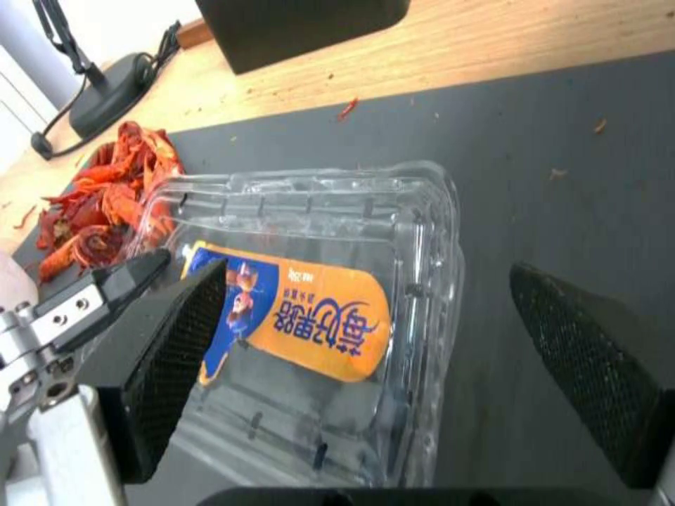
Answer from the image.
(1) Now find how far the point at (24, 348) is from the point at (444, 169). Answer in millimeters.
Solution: About 229 mm.
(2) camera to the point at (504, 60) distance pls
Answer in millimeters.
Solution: About 247 mm.
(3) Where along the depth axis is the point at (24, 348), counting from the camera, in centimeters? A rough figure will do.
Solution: About 15 cm.
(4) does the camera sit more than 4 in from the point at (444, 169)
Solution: Yep.
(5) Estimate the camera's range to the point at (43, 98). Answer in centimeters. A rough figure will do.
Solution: About 74 cm.
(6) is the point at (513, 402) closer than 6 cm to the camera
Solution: Nope.
